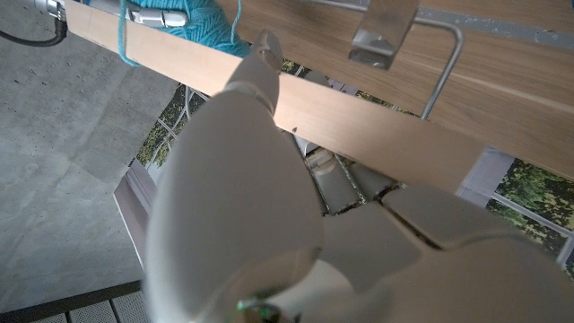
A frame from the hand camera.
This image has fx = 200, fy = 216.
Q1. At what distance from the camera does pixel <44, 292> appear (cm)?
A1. About 100.9 cm.

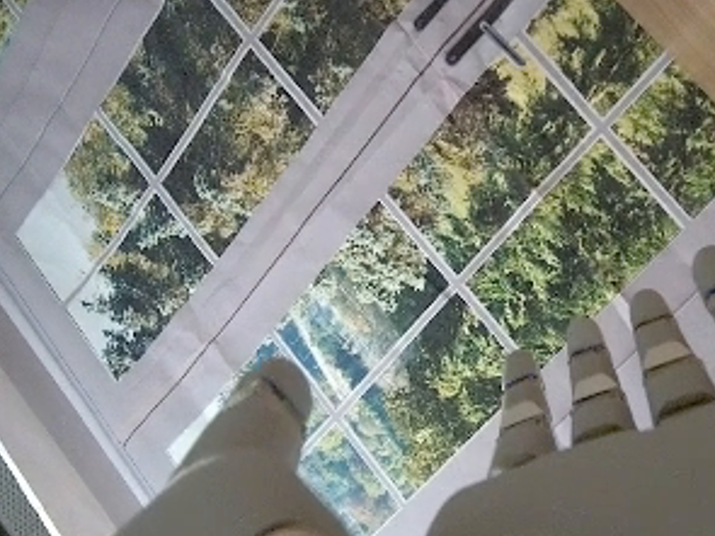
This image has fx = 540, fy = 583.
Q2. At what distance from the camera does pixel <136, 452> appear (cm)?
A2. About 74.8 cm.

